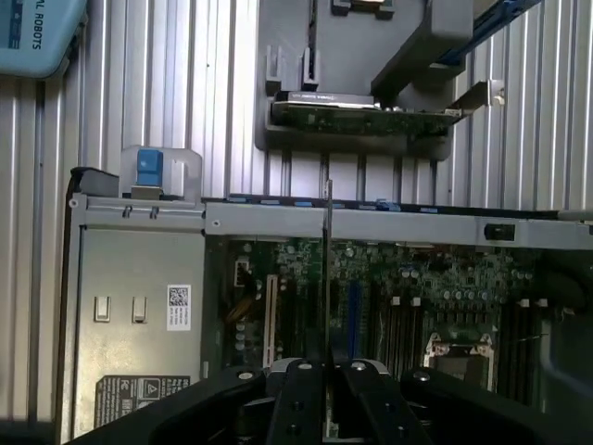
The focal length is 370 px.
Query: From the camera's point of view, is the spot at x=576, y=111 more than 0.18 m away? (yes/no)
Result: yes
Query: Less than 0.4 m from the camera: is that where the case wall at x=417, y=224 is? (yes/no)
Result: yes
Query: How far from the camera would you say the spot at x=292, y=183 is? Reply in plain English.
Result: The camera depth at the spot at x=292, y=183 is 0.379 m.
Query: How far from the camera would you say the spot at x=211, y=301 is? Reply in plain English.
Result: The spot at x=211, y=301 appears at a camera distance of 0.244 m.
